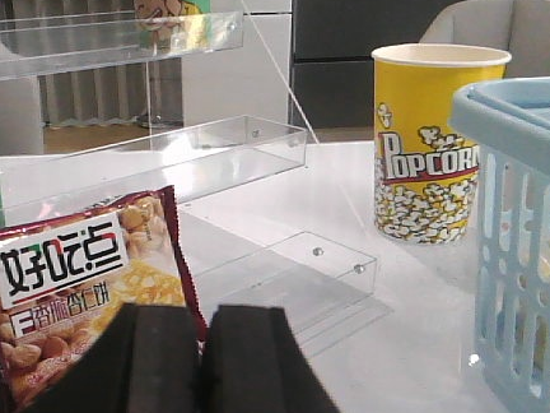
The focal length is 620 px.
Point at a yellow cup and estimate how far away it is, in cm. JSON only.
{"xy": [427, 165], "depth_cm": 57.3}
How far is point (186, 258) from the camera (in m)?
0.595
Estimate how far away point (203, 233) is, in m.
0.649
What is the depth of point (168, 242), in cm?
40.1
